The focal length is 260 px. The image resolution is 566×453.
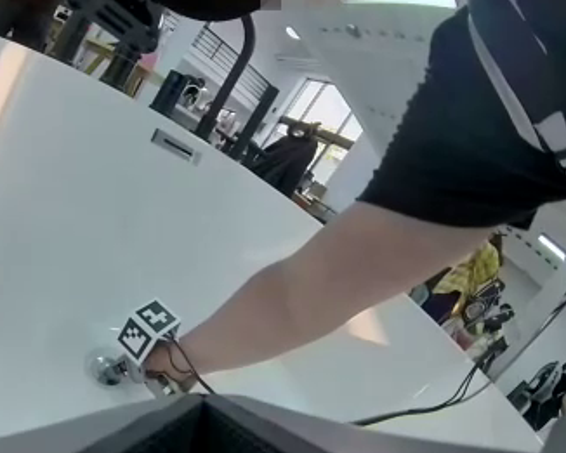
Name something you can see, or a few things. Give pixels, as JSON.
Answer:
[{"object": "drain stopper", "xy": [106, 372]}]

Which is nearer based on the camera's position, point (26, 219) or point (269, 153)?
point (26, 219)

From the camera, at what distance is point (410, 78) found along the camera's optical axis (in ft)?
11.236

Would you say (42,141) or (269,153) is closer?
(42,141)

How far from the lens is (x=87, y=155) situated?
0.360 metres

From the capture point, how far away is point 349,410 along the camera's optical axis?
0.734 meters

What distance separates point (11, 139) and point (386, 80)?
4.526m

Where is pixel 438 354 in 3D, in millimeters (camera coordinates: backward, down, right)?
(-698, 343, 469)

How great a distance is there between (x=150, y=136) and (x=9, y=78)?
0.832 ft

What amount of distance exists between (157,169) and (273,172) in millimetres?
1230

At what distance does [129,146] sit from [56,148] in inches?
5.01

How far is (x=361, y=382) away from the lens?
747mm

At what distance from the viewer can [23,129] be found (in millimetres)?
268

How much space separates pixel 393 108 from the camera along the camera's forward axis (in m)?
4.371

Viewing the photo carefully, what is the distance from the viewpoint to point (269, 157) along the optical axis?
1.683 m

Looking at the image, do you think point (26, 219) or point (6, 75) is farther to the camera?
point (26, 219)

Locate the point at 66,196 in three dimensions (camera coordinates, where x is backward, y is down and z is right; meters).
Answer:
(-0.356, -0.067, -0.364)

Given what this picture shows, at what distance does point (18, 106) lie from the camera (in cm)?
25.2
